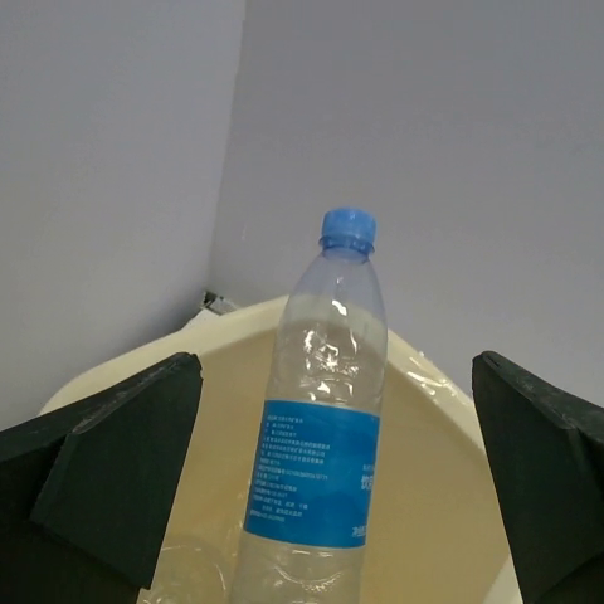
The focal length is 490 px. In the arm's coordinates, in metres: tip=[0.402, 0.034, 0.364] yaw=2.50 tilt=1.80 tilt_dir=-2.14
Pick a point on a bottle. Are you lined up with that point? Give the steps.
Bottle: pixel (300, 554)
Going straight down, the gripper lands at: (252, 562)
Error right in the picture ≈ 0.019 m
Error up in the picture ≈ 0.001 m
Picture right, in the arm's axes = (cos(yaw), sin(yaw)) = (cos(2.50), sin(2.50)) = (-0.801, 0.598)
Picture up, in the arm's axes = (-sin(yaw), cos(yaw)) = (-0.598, -0.801)
Move = error right × picture right + error up × picture up = 0.019 × (-0.801, 0.598) + 0.001 × (-0.598, -0.801) = (-0.016, 0.011) m
New position = tip + move = (0.402, 0.034) + (-0.016, 0.011) = (0.386, 0.045) m
Distance to move = √((-0.016)² + 0.011²) = 0.019 m
Lined up (within 0.02 m)? 0.019 < 0.02, so yes
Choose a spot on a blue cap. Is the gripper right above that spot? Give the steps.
Blue cap: pixel (347, 227)
Going straight down, the gripper lands at: (252, 562)
Error right in the picture ≈ 0.011 m
Error up in the picture ≈ 0.143 m
Picture right, in the arm's axes = (cos(yaw), sin(yaw)) = (cos(2.50), sin(2.50)) = (-0.801, 0.598)
Picture up, in the arm's axes = (-sin(yaw), cos(yaw)) = (-0.598, -0.801)
Move = error right × picture right + error up × picture up = 0.011 × (-0.801, 0.598) + 0.143 × (-0.598, -0.801) = (-0.094, -0.108) m
New position = tip + move = (0.402, 0.034) + (-0.094, -0.108) = (0.308, -0.074) m
Distance to move = √((-0.094)² + (-0.108)²) = 0.143 m
Lined up (within 0.02 m)? 0.143 ≥ 0.02, so no
